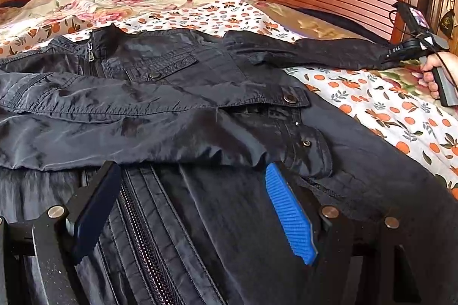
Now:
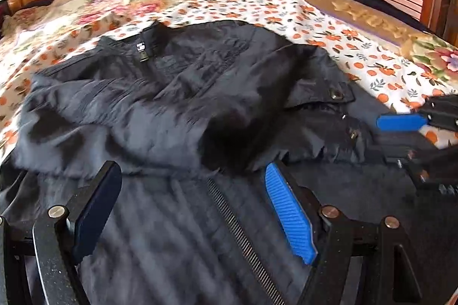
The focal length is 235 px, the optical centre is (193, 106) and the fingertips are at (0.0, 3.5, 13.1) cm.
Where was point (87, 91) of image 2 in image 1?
[24, 83]
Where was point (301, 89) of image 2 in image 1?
[246, 90]
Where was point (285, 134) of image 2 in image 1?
[220, 135]
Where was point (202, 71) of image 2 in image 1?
[145, 73]
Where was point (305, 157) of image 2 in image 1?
[242, 164]
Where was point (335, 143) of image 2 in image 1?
[280, 149]
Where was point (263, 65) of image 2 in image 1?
[212, 70]
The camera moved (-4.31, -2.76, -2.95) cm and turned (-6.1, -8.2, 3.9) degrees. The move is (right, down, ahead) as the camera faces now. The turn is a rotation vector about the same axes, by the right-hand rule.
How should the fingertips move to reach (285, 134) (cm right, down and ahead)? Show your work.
Match in image 1: (220, 135)
Lens distortion: too large to triangulate
Estimated depth: about 22.3 cm
Right of the camera: about 9.4 cm
Down from the camera: about 2.8 cm
From the fingertips = (right, down, depth) - fingertips = (9.4, 2.8, 22.3) - (0.0, 3.5, 13.1) = (9.4, -0.7, 9.2) cm
If I closed now, would that point be between the fingertips? no
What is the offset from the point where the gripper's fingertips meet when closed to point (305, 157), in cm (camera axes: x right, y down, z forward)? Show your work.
Match in image 1: (242, 164)
Lens distortion: too large to triangulate
Estimated depth: about 20.6 cm
Right of the camera: about 10.9 cm
Down from the camera: about 4.9 cm
From the fingertips = (right, down, depth) - fingertips = (10.9, 4.9, 20.6) - (0.0, 3.5, 13.1) = (10.9, 1.4, 7.5) cm
If I closed now, would that point be between the fingertips? no
